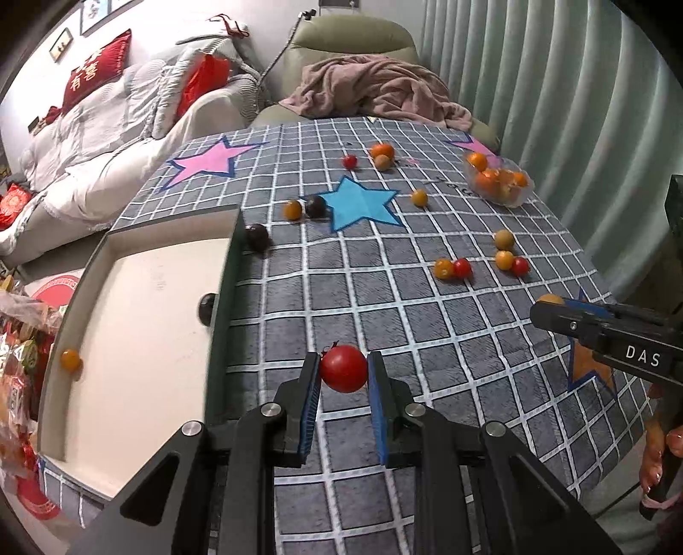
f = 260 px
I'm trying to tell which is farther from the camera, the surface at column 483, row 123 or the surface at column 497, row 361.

The surface at column 483, row 123

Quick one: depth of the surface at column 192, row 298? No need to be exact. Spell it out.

Two hundred seventeen millimetres

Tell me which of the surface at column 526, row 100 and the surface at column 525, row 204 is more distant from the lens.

The surface at column 526, row 100

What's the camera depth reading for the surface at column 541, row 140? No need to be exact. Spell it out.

Five hundred ninety-four millimetres

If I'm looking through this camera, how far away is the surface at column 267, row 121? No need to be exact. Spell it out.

Seven hundred thirty-two millimetres

